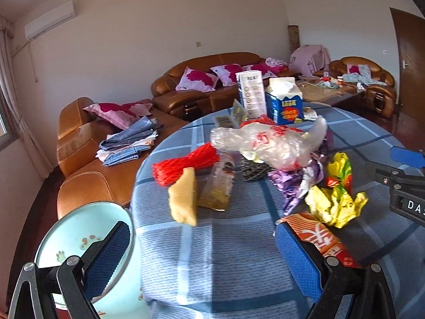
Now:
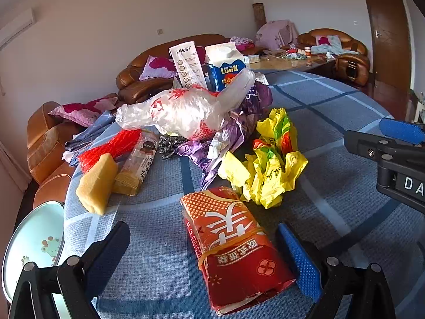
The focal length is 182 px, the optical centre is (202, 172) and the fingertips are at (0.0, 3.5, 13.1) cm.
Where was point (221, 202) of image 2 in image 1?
[309, 223]
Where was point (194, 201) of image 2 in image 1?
[292, 222]
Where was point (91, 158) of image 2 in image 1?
[170, 168]
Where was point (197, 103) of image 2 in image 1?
[295, 143]
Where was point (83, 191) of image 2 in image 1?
[180, 202]
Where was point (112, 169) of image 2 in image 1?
[196, 183]
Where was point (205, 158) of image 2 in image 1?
[292, 187]
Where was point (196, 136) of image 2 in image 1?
[287, 168]
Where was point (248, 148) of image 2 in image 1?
[324, 183]
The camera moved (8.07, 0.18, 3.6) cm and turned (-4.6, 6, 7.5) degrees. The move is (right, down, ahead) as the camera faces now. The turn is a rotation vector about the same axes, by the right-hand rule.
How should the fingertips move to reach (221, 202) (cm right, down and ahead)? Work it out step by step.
In image 1: (309, 223)
Lens distortion: too large to triangulate
Estimated depth ≈ 12.3 cm
Right of the camera = (x - centre x) · depth / focal length = (221 - 202) · 12.3 / 182 = 1.3 cm
Down from the camera = (y - centre y) · depth / focal length = (202 - 172) · 12.3 / 182 = 2.0 cm
From the fingertips = (right, down, depth) - fingertips = (1.3, 2.0, 12.3) - (0.0, 3.5, 13.1) = (1.3, -1.5, -0.8) cm
Between the fingers? maybe
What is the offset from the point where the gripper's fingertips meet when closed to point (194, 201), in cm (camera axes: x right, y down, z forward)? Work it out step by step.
In image 1: (292, 222)
Lens distortion: too large to triangulate
Estimated depth ≈ 12.7 cm
Right of the camera = (x - centre x) · depth / focal length = (194 - 202) · 12.7 / 182 = -0.6 cm
Down from the camera = (y - centre y) · depth / focal length = (201 - 172) · 12.7 / 182 = 2.0 cm
From the fingertips = (right, down, depth) - fingertips = (-0.6, 2.0, 12.7) - (0.0, 3.5, 13.1) = (-0.6, -1.5, -0.4) cm
Between the fingers? maybe
